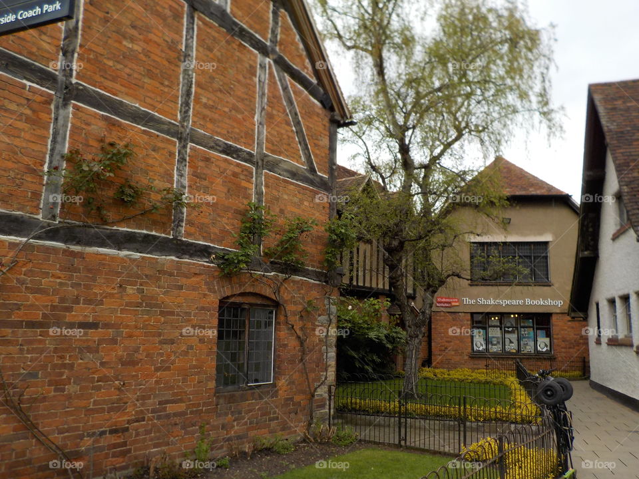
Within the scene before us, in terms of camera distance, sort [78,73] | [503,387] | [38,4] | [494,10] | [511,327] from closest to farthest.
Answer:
[38,4] < [78,73] < [494,10] < [503,387] < [511,327]

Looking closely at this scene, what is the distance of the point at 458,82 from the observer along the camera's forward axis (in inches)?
542

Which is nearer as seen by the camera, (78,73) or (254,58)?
(78,73)

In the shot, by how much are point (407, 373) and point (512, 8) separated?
9.94 m

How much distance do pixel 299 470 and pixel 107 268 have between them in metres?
4.10

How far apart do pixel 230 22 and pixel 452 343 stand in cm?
1804

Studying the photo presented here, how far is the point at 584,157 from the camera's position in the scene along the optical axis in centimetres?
1622

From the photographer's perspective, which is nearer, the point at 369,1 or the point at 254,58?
the point at 254,58

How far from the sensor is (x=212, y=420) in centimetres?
793

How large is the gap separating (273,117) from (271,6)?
2.15 m

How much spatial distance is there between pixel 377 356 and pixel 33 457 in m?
15.0

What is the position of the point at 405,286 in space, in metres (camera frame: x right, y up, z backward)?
(2.49, -1.36, -15.45)

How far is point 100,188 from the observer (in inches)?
267

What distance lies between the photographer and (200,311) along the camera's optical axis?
787cm

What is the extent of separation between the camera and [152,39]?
25.2ft

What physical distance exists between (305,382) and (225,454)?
2.14 meters

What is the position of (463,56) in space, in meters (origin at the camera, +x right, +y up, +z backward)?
(3.71, 4.72, -13.66)

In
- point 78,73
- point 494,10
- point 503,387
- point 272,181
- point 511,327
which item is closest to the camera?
point 78,73

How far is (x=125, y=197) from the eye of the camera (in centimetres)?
689

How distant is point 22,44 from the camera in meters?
6.12

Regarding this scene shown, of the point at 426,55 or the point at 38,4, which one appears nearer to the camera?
the point at 38,4

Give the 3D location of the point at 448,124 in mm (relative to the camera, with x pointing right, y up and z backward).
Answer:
(3434, 3063, -14086)

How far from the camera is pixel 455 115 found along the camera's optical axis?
550 inches
